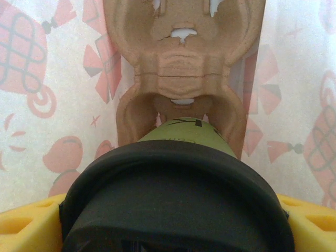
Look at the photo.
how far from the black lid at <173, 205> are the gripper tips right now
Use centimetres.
I estimate 3.9cm.

